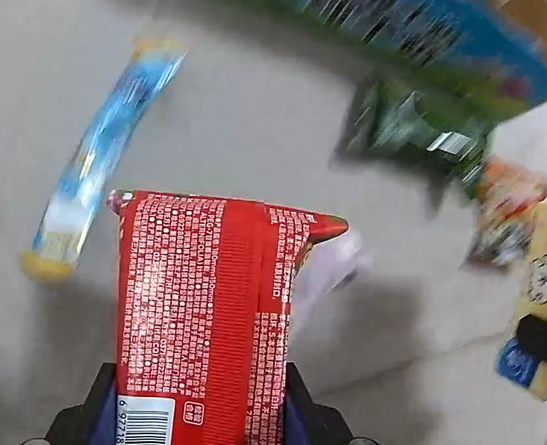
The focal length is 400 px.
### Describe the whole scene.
A red packet with dense white print and a barcode is close to the camera, between the dark gripper fingers. Behind it is a blurry pale grey surface with a slim blue packet on the left and green and orange packets on the right. Part of a colourful box shows along the top edge.

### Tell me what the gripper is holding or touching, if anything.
The gripper appears to be holding a red packet covered in small white print.

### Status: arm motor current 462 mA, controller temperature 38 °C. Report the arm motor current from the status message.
The arm motor current is 462 mA.

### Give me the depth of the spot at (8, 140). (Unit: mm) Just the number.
214

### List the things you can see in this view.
Several colourful packets, a blue stick-shaped packet, a printed box, gripper fingers

